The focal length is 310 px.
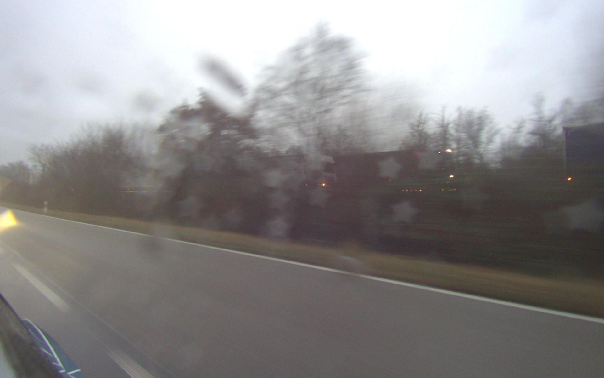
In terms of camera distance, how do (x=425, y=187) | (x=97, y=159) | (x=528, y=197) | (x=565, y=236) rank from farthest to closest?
(x=97, y=159)
(x=425, y=187)
(x=528, y=197)
(x=565, y=236)

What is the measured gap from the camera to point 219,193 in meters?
16.5

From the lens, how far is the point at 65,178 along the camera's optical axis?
3702 cm

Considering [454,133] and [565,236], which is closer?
[565,236]

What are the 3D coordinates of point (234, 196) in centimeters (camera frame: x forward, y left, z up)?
(1605, 323, -40)

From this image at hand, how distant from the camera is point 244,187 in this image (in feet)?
52.8

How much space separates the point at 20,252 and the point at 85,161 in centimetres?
2973

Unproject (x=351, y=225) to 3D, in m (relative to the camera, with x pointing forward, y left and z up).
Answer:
(10.85, -1.86, -1.27)

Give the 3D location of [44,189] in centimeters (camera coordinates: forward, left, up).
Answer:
(4366, 3511, -18)

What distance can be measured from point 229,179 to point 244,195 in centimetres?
201

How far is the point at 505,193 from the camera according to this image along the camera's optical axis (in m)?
8.27

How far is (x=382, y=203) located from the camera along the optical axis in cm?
1001

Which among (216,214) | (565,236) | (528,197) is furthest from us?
(216,214)

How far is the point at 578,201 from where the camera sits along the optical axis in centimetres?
666

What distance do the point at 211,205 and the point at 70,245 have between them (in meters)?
8.36

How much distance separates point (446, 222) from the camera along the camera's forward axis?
8.11m

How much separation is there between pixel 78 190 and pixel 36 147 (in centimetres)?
1761

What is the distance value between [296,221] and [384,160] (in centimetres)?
426

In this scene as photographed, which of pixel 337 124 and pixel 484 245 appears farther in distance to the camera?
pixel 337 124

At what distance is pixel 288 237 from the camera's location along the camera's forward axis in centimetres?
1299

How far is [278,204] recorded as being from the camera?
14276mm

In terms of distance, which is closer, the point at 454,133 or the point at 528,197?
the point at 528,197

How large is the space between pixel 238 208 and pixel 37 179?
1935 inches
